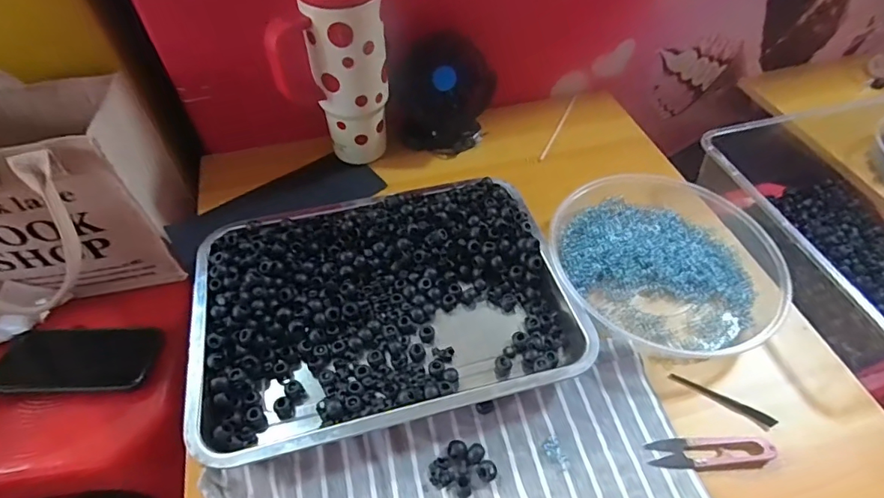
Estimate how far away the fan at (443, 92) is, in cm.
60.1
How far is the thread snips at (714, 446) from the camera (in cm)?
40.0
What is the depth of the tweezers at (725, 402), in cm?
43.6
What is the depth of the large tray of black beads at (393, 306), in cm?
45.9
